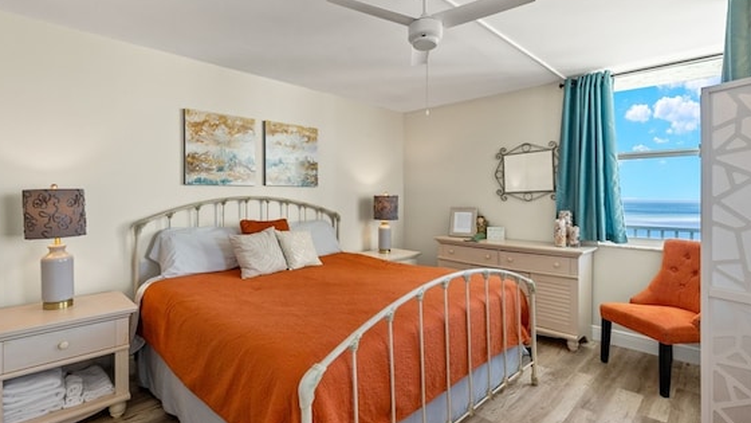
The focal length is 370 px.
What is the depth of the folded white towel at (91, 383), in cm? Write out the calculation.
Edges: (81, 394), (113, 384)
Physical size ≈ 20.7 cm
Size in pixels = √((113 - 81)² + (394 - 384)²) = 34 px
Distance from the camera = focal length × physical size / size in pixels = 370 × 20.7 / 34 = 225.3 cm
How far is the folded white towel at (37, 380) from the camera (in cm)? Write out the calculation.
Edges: (2, 388), (63, 376)
Physical size ≈ 34.6 cm
Size in pixels = √((63 - 2)² + (388 - 376)²) = 62 px
Distance from the camera = focal length × physical size / size in pixels = 370 × 34.6 / 62 = 206.5 cm
